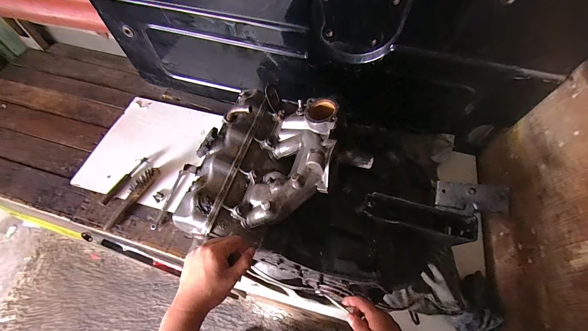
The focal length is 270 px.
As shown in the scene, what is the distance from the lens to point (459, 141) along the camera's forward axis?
0.81 metres

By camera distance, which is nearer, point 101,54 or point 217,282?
point 217,282

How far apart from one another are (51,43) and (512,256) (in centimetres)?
167.4

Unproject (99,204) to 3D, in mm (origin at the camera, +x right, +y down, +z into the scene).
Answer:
(-531, 107, 752)

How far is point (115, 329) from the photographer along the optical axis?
46.73 inches

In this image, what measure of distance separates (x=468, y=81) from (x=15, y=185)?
49.18 inches

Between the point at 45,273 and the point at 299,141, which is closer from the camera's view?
the point at 299,141

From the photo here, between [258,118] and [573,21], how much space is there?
656 millimetres

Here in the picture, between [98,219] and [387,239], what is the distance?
0.74 meters

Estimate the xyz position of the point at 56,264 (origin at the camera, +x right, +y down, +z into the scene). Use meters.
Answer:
(-1.117, 0.466, 1.292)

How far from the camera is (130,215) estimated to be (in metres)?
0.76

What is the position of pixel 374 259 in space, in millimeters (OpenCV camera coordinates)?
(146, 171, 501)

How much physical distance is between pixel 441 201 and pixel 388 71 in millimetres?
341

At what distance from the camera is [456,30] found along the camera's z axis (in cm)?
54.8

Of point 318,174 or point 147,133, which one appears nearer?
point 318,174

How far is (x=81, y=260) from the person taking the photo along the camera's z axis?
4.308ft

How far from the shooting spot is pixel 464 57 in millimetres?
584

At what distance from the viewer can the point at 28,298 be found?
1215mm

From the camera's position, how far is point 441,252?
64.9 centimetres

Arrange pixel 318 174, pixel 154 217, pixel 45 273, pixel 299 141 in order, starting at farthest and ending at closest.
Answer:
1. pixel 45 273
2. pixel 154 217
3. pixel 299 141
4. pixel 318 174

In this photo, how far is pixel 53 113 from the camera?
92.5cm

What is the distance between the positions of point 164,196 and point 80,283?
90.5 centimetres

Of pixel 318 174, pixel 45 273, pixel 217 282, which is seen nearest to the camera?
pixel 217 282
